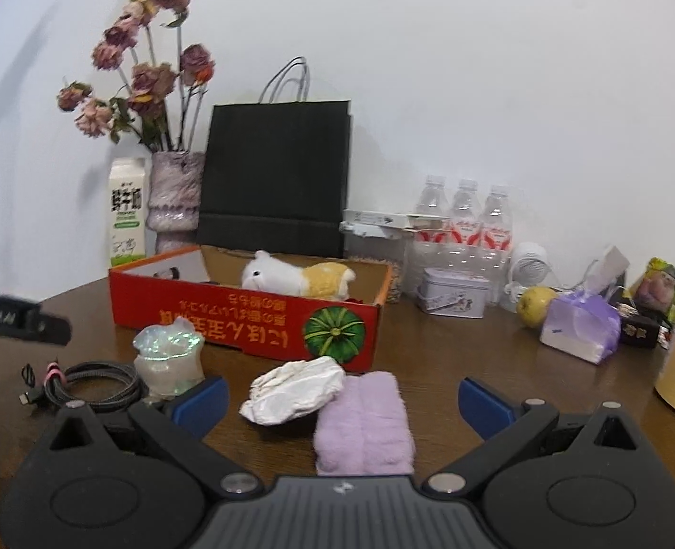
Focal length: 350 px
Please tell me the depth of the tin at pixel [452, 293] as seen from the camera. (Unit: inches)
Its depth is about 20.9 inches.
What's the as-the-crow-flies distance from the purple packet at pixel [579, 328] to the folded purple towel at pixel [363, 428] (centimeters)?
The distance is about 37.6 centimeters.
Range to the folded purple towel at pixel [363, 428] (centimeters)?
It's 17.9 centimeters away.
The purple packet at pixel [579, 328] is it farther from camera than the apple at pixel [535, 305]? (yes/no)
No.
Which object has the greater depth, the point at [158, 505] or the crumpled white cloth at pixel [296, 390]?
It would be the crumpled white cloth at pixel [296, 390].
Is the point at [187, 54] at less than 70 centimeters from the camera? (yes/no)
Yes.
